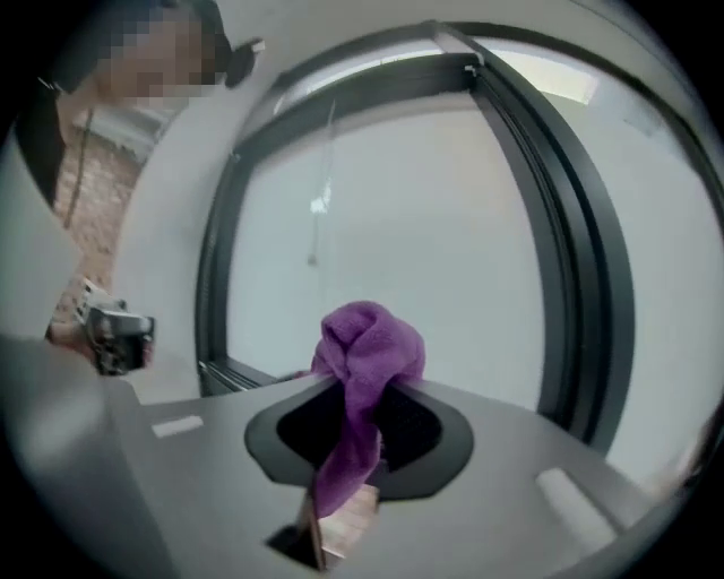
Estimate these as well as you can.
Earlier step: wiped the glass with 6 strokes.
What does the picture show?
A fisheye view from a gripper camera shows a bunched purple cloth in front of a dark-framed window or glass panel, with a person at the left holding a device.
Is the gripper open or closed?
The gripper looks closed on the purple cloth.
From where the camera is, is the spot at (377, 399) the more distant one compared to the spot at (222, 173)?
No
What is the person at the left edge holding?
A black and silver device
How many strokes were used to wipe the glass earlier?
The glass was wiped with 6 strokes.
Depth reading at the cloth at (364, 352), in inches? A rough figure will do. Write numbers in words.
Three inches
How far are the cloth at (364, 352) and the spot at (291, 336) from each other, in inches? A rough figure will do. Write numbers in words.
Fourteen inches
